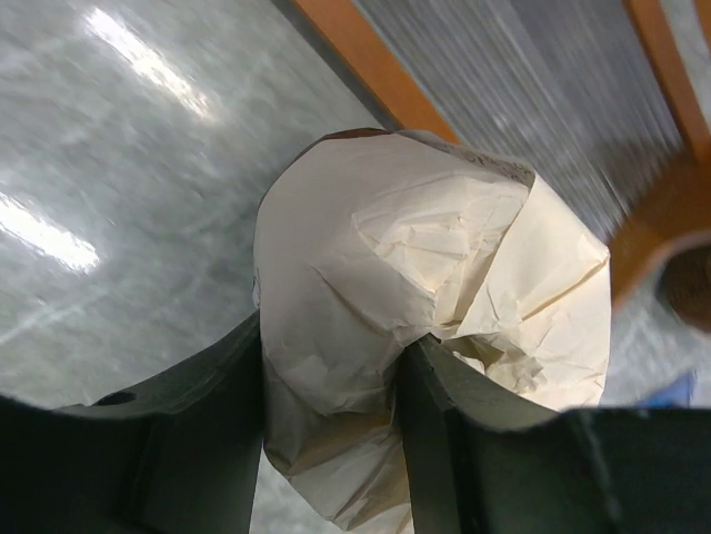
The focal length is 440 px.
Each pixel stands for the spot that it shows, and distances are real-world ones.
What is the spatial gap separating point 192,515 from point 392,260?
0.069m

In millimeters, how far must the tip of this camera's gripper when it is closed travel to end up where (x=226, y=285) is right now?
122

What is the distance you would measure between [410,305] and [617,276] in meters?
0.299

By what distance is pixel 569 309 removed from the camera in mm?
129

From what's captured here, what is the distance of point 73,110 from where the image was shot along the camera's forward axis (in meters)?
0.199

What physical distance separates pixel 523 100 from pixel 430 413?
271mm

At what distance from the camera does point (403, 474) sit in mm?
125

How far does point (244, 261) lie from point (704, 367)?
1.778ft

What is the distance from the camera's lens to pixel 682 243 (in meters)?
0.325

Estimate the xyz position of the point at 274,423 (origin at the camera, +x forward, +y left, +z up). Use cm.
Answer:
(12.2, 2.2, -4.3)

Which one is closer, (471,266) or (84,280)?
(471,266)

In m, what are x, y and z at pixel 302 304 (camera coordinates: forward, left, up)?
(0.116, 0.014, -0.009)

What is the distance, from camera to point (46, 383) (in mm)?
228

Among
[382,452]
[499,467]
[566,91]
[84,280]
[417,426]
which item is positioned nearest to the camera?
[499,467]

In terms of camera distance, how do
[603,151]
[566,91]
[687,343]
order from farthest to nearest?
[687,343], [603,151], [566,91]

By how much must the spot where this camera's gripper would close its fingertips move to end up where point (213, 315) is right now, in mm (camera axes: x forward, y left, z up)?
(103, 76, -9)

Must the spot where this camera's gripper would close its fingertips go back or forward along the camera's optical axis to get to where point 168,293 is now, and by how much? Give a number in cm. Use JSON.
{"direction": "forward", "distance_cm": 9.0}

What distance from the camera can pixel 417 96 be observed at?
24.1 cm

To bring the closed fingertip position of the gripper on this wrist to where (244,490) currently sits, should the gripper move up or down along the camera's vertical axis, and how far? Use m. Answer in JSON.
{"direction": "down", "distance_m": 0.037}

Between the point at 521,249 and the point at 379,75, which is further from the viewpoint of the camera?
the point at 379,75

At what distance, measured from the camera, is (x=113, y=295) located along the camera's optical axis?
228 millimetres

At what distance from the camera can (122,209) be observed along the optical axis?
0.218 meters

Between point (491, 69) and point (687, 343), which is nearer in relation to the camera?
point (491, 69)

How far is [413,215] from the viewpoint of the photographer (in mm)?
111

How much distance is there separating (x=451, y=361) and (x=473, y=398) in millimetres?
23

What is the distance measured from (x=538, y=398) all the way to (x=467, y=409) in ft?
0.253

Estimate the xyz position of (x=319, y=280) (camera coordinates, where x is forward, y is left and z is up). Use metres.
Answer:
(0.114, 0.009, -0.003)
